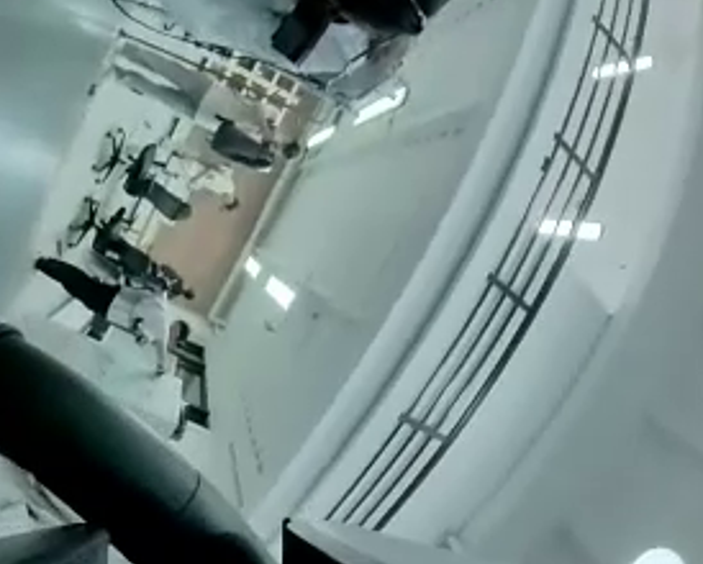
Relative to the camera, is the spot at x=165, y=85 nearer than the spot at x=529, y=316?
yep
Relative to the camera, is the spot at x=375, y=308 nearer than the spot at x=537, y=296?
yep
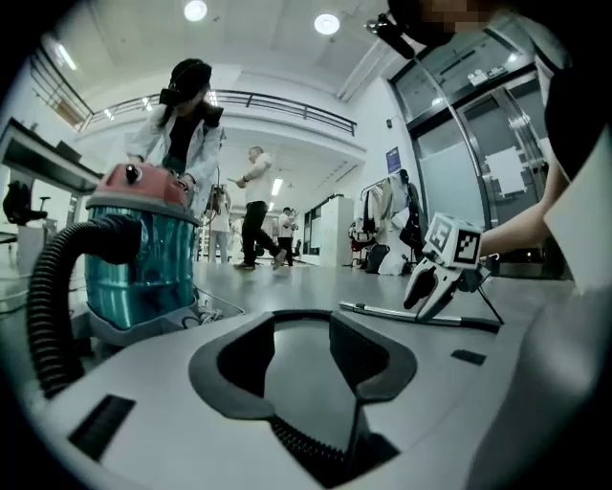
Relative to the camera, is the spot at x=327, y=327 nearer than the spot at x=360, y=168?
yep
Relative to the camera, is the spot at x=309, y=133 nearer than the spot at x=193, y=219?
nope
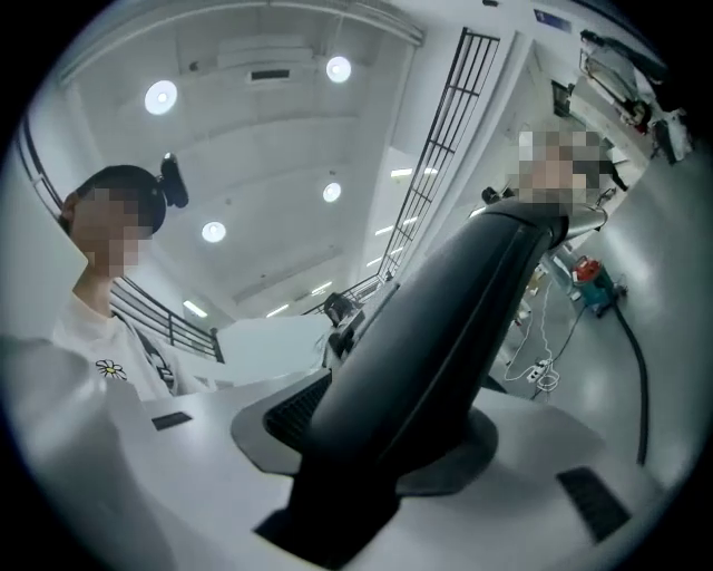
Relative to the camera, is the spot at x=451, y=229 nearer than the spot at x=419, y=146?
nope
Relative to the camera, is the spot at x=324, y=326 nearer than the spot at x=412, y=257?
yep
